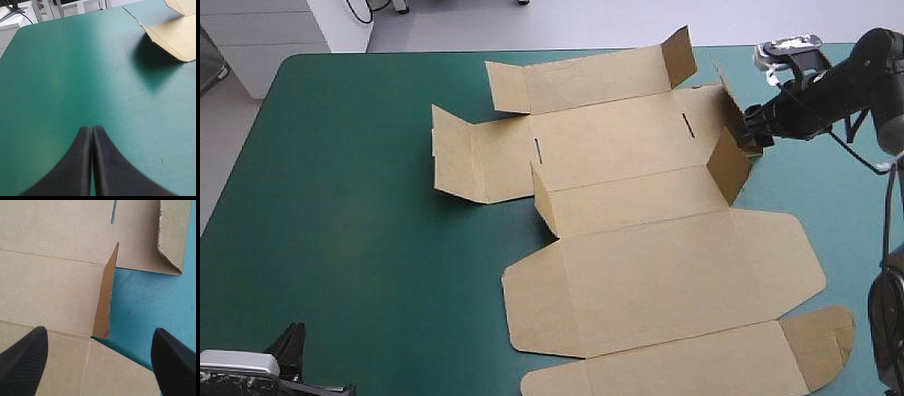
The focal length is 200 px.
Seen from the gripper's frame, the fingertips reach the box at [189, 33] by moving 0.231 m right, 0.024 m up and 0.381 m forward.
